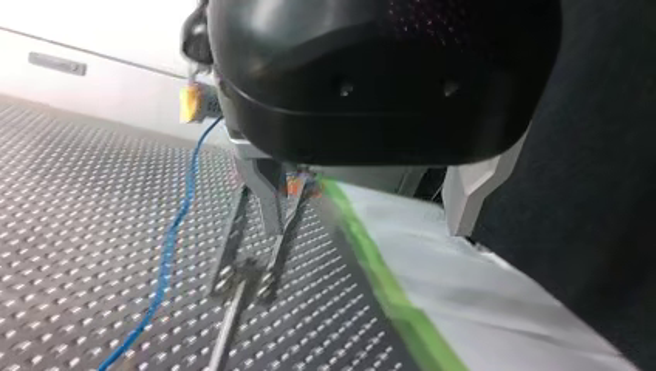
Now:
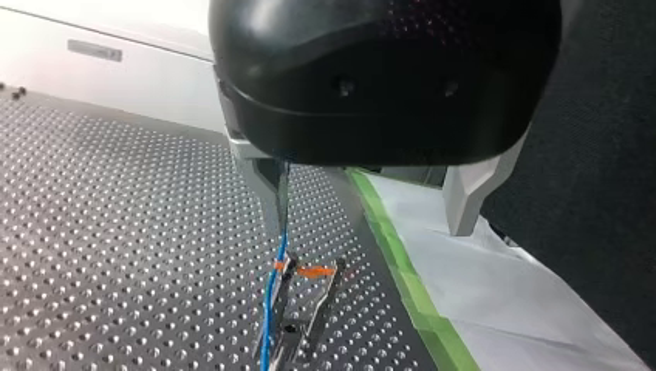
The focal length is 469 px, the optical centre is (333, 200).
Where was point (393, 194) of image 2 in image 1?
[365, 200]
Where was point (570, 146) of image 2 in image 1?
[536, 149]
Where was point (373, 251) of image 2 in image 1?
[343, 247]
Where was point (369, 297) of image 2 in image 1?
[339, 287]
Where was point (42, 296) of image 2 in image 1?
out of view
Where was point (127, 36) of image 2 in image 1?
[92, 50]
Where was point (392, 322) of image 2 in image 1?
[363, 310]
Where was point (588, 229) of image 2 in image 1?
[559, 229]
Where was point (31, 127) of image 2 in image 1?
out of view
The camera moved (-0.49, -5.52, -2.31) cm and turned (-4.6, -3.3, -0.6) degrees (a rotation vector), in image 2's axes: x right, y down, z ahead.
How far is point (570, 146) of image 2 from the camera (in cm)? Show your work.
In image 1: (536, 149)
Lens distortion: small
Without the rotation = (536, 149) rotated by (4.6, 3.3, 0.6) degrees = (572, 111)
Parallax in y = 111 - 146 = -35 px
Pixels from centre = 111 - 200 = -89 px
Depth = (focal length * move down - pixels from centre * move ahead) / parallax = (469 * (-5.52) - (-89) * (-2.31)) / (-35) = (-2588.88 - 205.59) / (-35) = -2794.47 / (-35) = 79.8 cm
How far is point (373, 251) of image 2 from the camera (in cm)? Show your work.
In image 1: (343, 247)
Lens distortion: small
Without the rotation = (343, 247) rotated by (4.6, 3.3, 0.6) degrees = (370, 210)
Parallax in y = 210 - 251 = -41 px
Pixels from centre = 210 - 200 = 10 px
Depth = (focal length * move down - pixels from centre * move ahead) / parallax = (469 * (-5.52) - 10 * (-2.31)) / (-41) = (-2588.88 - (-23.1)) / (-41) = -2565.78 / (-41) = 62.6 cm
